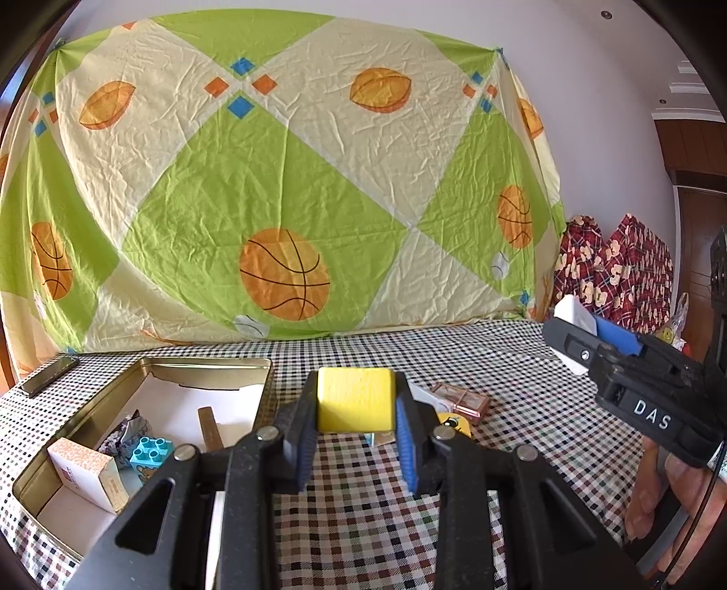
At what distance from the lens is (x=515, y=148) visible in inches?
21.34

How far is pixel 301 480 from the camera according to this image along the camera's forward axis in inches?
2.70

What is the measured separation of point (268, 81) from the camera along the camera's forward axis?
355 millimetres

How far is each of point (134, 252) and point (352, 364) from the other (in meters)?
0.428

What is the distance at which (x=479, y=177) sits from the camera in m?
0.527

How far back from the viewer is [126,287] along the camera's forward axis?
1.245 feet

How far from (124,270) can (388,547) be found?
55.3cm

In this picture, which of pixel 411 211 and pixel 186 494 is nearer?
pixel 186 494

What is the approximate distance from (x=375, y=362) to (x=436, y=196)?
34.5 cm

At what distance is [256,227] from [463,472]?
0.445 m

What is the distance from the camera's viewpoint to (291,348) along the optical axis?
0.478 meters

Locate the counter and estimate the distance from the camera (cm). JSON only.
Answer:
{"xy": [522, 422], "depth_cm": 25.7}

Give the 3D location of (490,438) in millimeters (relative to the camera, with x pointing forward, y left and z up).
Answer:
(240, -139, -132)

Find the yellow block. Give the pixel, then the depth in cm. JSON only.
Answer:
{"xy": [354, 398], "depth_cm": 10.0}

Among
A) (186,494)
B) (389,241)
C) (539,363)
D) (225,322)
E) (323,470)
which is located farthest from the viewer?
(389,241)

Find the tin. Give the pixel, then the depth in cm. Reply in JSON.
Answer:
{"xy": [149, 368], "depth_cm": 29.6}

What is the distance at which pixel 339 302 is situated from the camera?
0.494m

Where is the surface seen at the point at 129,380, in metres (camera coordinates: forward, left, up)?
(0.254, 0.283, -0.088)

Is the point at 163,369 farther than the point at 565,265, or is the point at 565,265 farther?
the point at 565,265

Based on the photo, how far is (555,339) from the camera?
0.449ft
